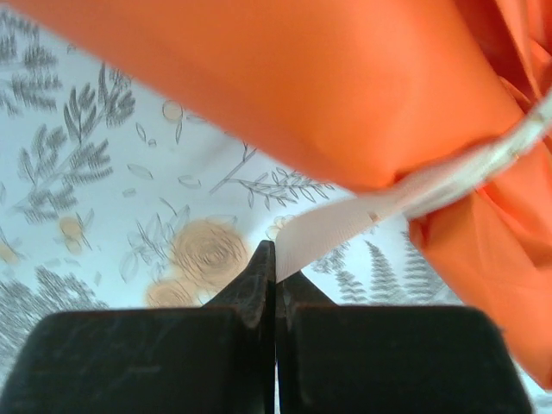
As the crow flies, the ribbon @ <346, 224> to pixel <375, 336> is 9.5cm.
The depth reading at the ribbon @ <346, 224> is 12.5cm.
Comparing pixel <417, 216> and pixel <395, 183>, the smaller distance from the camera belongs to pixel <395, 183>.
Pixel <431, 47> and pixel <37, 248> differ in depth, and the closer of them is pixel <431, 47>.
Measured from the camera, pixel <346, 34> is 9.3cm away.
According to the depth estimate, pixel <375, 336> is 3.2cm from the camera.
